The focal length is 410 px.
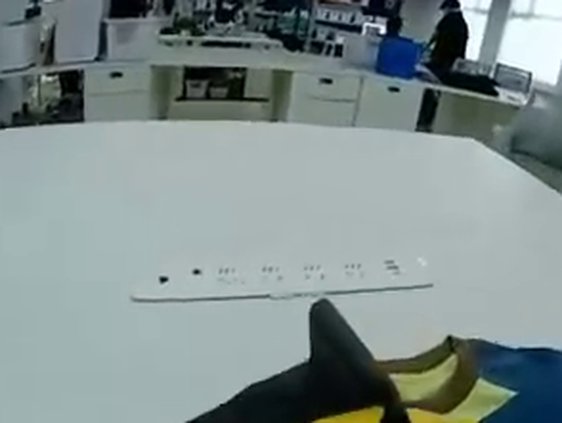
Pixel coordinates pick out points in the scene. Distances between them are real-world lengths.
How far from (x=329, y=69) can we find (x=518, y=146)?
4.505 ft

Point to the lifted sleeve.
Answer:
[335,347]

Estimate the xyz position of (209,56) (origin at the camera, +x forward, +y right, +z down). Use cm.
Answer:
(228.7, -47.0, -91.6)

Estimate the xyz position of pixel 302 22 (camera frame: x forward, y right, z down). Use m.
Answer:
(5.336, 0.178, -2.692)

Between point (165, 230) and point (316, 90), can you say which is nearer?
point (165, 230)

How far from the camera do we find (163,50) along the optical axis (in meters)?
2.333

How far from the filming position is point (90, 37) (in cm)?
182.1

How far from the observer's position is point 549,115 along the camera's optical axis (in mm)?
2232

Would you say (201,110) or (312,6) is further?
(312,6)

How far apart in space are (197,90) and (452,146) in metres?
4.077

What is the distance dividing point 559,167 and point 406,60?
120.0 centimetres

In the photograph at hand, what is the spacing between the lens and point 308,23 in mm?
5348

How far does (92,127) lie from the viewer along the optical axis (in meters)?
0.796

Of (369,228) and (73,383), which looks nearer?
(73,383)

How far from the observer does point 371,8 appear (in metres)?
4.754

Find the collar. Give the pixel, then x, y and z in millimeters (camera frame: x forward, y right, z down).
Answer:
(431, 360), at (281, 113, 116)

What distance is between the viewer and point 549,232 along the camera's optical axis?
0.506m

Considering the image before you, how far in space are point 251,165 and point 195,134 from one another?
196 mm

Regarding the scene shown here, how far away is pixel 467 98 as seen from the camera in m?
2.640

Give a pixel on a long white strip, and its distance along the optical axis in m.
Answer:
(281, 278), 0.375 m
